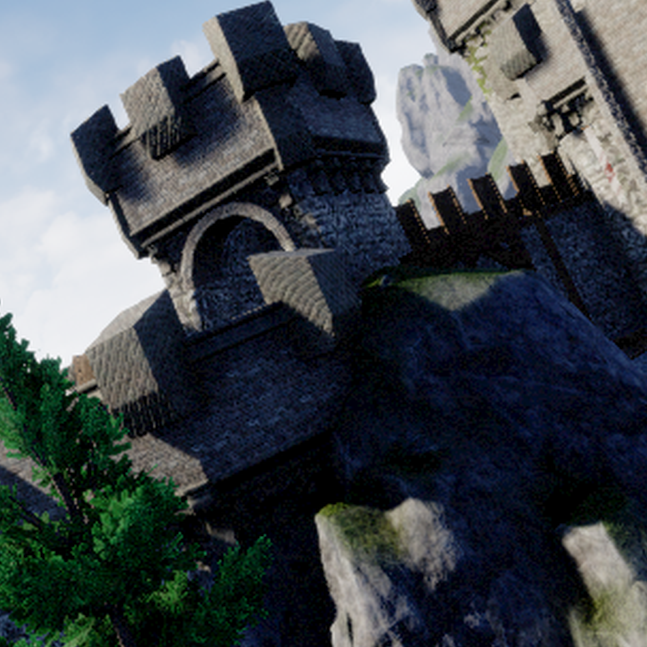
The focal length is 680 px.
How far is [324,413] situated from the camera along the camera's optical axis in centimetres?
1298

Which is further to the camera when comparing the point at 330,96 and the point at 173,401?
the point at 330,96

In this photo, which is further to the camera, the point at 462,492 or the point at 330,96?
the point at 330,96

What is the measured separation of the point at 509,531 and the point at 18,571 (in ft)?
25.2

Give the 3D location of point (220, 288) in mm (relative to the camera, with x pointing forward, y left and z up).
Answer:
(17896, 2806, 1001)

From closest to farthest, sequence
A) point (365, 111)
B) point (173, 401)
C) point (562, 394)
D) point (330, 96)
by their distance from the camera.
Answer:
point (173, 401) < point (562, 394) < point (330, 96) < point (365, 111)

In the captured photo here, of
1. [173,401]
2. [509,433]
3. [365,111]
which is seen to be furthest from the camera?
[365,111]

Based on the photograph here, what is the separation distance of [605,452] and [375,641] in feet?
17.6

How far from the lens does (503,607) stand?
423 inches

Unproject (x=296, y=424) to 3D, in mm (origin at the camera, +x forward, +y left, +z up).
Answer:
(12811, 552, -1809)

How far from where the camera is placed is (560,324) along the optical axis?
14421mm

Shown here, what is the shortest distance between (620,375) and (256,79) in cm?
974

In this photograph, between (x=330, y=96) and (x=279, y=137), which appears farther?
(x=330, y=96)

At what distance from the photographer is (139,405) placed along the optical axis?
11.8 m

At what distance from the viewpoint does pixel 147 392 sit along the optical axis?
456 inches

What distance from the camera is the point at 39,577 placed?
6544 millimetres

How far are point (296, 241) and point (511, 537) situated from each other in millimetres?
7641

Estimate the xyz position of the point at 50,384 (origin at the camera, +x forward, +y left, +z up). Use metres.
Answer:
(7.48, 3.09, -0.66)

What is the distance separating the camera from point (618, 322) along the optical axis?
2517cm

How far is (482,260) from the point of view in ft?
74.4

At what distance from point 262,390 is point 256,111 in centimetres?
649

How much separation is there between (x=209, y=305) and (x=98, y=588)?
35.0 ft

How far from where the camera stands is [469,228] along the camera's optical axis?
58.6ft
